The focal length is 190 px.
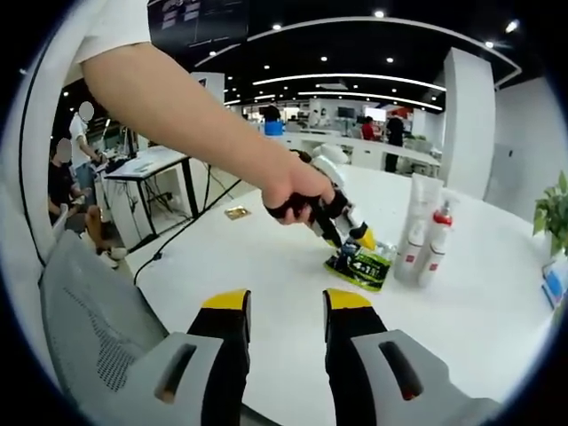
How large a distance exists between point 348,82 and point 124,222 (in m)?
6.041

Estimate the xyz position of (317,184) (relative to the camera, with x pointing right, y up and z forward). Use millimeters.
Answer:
(43, 34, 250)

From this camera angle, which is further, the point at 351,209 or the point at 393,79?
the point at 393,79

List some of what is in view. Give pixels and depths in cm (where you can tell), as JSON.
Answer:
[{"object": "red-collared spray bottle", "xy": [435, 241], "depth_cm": 22.8}, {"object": "white tube", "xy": [414, 226], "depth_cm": 25.4}, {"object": "plant", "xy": [552, 209]}, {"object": "sachet", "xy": [359, 263], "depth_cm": 32.0}, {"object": "grey mesh chair", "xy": [97, 338]}]

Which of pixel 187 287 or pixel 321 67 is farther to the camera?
pixel 321 67

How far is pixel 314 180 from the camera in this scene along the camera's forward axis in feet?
0.807

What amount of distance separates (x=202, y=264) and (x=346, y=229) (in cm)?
27.3

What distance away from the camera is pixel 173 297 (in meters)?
0.248

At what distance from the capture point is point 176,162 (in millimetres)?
444

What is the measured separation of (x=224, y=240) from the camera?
404 millimetres

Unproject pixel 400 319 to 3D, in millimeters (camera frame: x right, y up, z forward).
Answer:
(174, -167, 208)

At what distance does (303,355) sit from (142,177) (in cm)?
47.4

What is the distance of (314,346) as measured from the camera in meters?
0.191

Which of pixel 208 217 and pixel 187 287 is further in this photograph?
pixel 208 217

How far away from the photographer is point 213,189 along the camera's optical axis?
282.5cm

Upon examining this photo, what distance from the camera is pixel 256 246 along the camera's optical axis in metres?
0.389

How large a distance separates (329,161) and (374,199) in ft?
1.379

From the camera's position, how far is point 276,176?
0.223 metres
